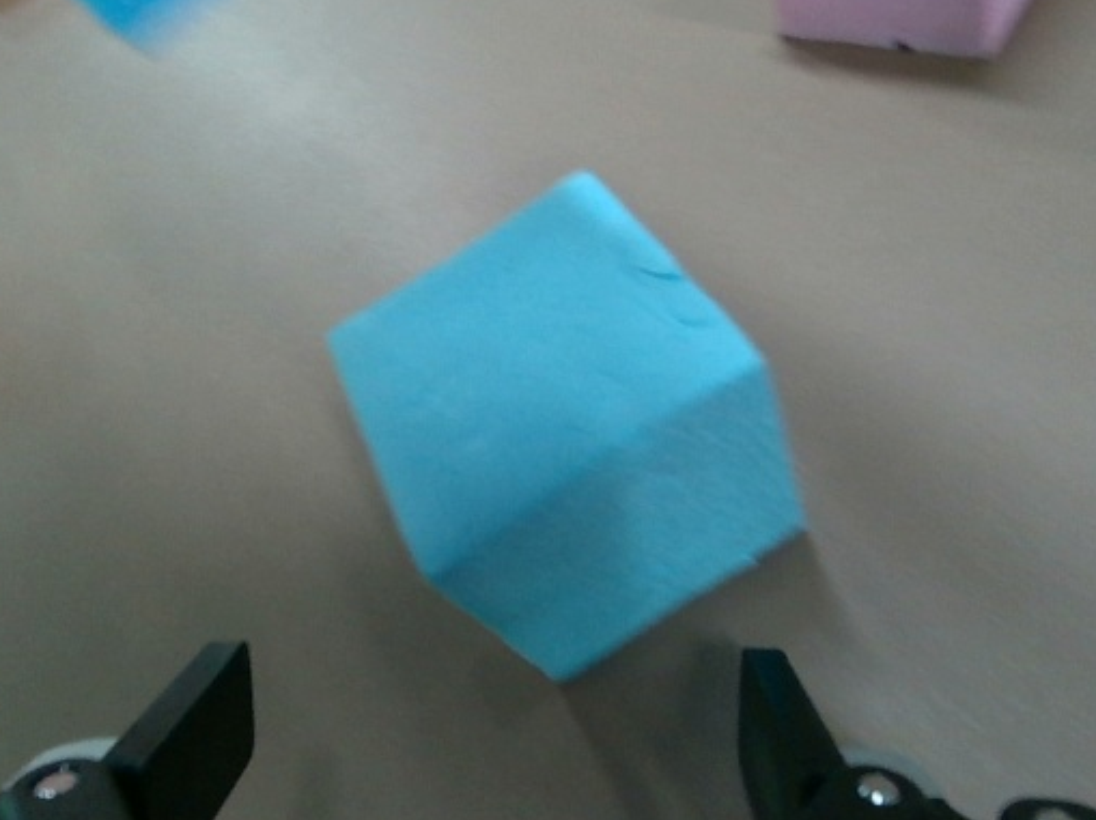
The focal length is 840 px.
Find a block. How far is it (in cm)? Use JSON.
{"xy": [569, 418], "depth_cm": 13.3}
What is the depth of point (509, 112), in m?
0.288
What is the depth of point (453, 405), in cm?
14.3
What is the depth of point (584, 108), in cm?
27.5
